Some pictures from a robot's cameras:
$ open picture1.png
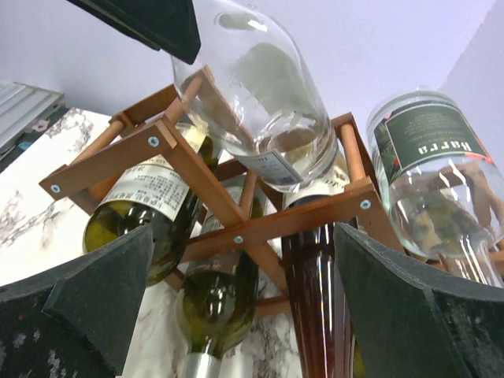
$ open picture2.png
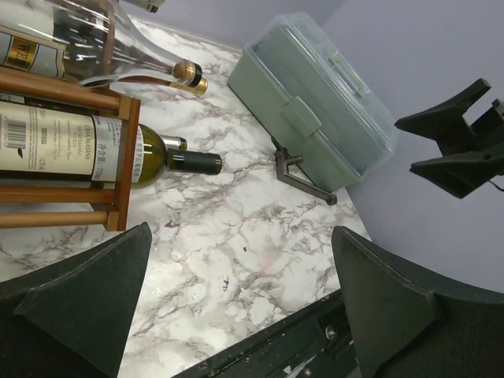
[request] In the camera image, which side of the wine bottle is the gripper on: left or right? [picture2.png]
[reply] Right
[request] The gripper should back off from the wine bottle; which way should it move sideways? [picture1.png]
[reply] Right
